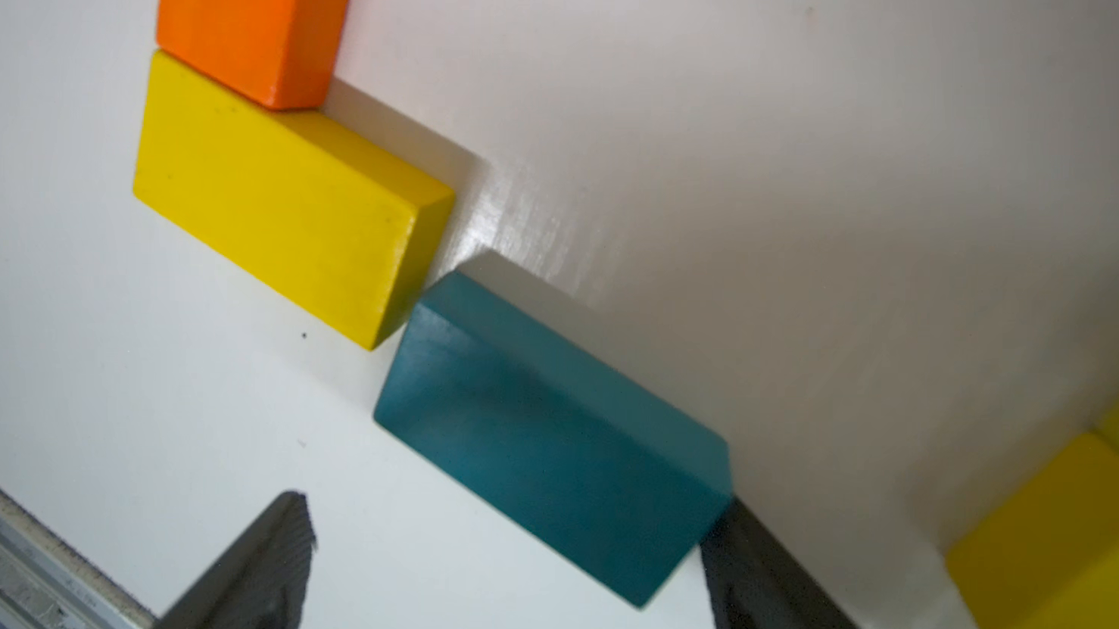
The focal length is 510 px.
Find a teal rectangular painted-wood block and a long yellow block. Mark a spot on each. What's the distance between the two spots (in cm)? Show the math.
Teal rectangular painted-wood block: pixel (562, 443), depth ≈ 8.3 cm
Long yellow block: pixel (278, 187), depth ≈ 9.1 cm
Gap in the image plane ≈ 6.3 cm
Depth gap = 9.1 - 8.3 = 0.8 cm
Straight-line distance = √(gap in the image plane² + depth gap²) = √(6.3² + 0.8²) = 6.4 cm
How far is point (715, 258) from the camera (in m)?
0.083
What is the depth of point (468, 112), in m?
0.090
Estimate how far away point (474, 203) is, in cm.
9.4
